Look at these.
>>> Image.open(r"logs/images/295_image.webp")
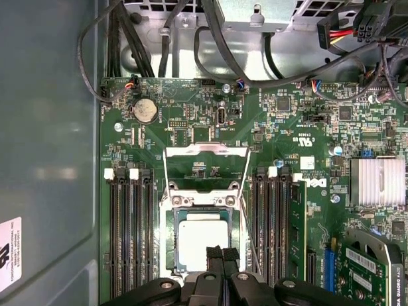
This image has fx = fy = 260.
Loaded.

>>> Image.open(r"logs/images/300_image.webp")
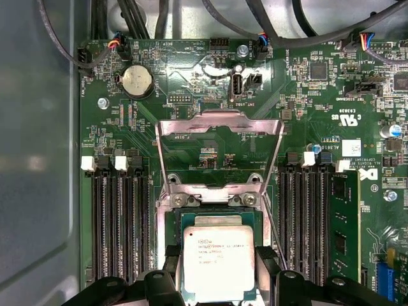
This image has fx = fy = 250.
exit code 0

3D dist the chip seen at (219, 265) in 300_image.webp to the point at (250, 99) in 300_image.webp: 107 mm
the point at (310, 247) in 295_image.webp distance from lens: 235 mm
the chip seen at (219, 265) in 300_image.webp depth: 143 mm
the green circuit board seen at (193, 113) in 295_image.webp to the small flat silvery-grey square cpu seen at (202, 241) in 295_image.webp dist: 111 mm
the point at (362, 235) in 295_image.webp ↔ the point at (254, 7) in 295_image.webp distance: 177 mm
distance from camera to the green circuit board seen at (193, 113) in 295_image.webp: 233 mm
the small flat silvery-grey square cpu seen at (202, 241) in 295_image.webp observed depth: 223 mm
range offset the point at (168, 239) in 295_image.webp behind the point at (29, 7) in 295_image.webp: 93 mm
